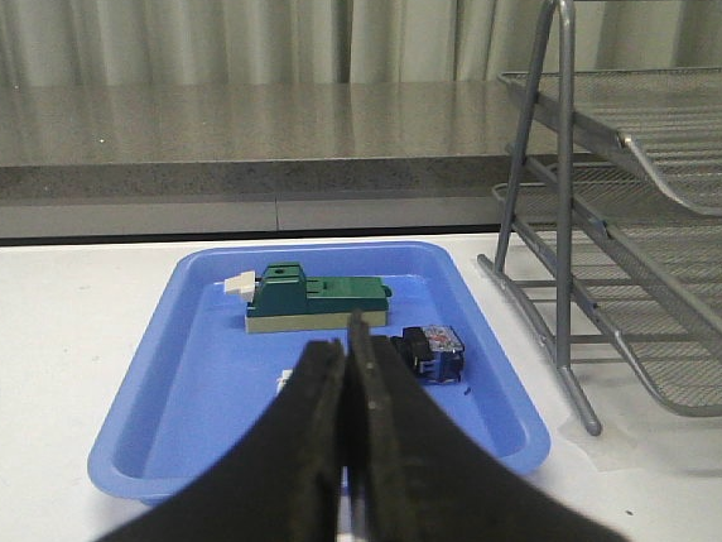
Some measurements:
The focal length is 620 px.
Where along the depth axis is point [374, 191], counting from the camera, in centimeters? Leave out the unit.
71.5
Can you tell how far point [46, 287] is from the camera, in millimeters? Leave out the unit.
614
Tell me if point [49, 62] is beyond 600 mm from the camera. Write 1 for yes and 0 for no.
1
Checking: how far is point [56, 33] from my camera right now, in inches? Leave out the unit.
47.6
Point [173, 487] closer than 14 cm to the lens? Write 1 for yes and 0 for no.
0
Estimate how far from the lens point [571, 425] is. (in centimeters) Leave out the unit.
42.8
